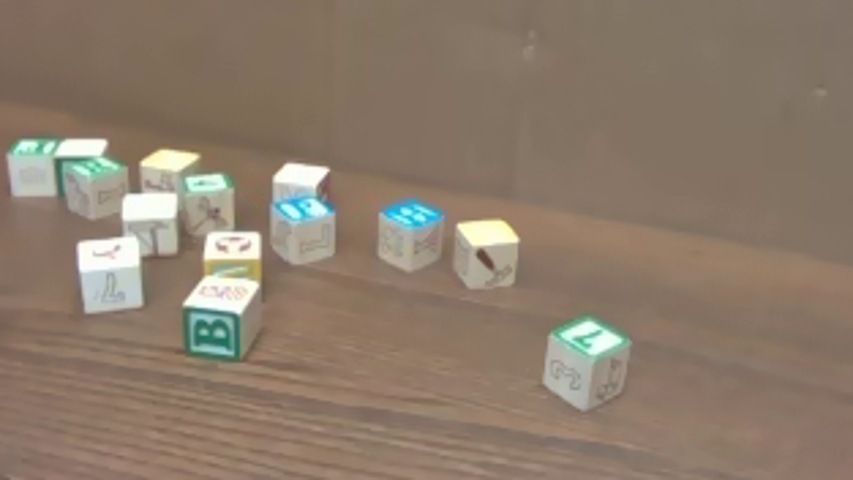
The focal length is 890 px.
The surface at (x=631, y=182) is 1.1 inches above the tabletop.
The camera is 10.2 inches above the tabletop.
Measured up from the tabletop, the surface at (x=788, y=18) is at 6.1 inches.
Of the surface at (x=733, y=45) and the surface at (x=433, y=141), the surface at (x=733, y=45) is higher.
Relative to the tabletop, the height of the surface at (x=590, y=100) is 3.2 inches.
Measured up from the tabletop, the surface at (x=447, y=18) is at 4.9 inches.
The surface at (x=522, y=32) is 4.8 inches above the tabletop.
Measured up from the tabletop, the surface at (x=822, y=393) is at 0.0 inches.
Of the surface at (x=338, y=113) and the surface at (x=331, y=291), the surface at (x=331, y=291) is lower.
